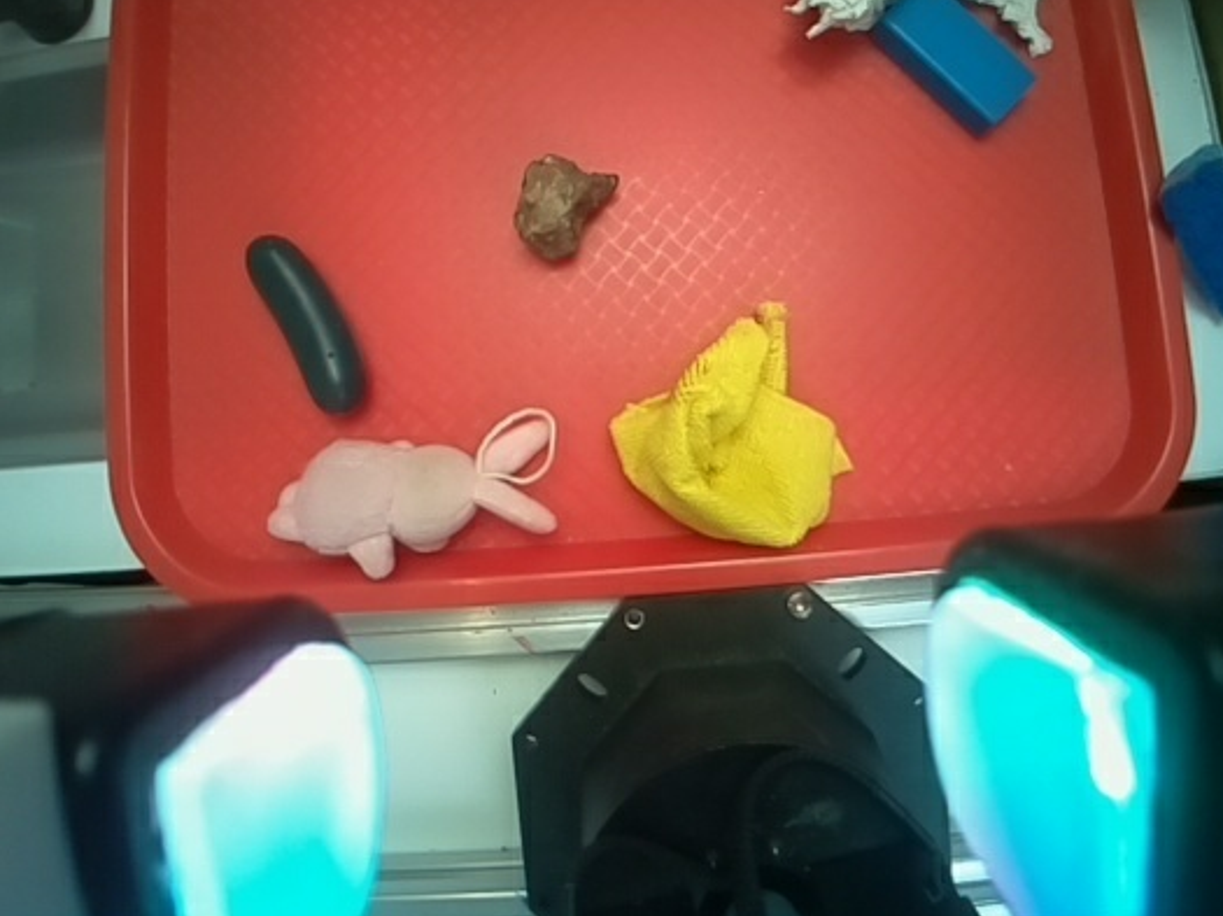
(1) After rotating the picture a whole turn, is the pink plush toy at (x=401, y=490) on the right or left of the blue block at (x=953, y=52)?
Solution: left
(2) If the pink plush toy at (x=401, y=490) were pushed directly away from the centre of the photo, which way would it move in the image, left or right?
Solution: left
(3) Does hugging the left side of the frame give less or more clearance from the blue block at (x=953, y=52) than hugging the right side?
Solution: more
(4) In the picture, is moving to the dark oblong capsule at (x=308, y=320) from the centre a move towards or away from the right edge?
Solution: away from
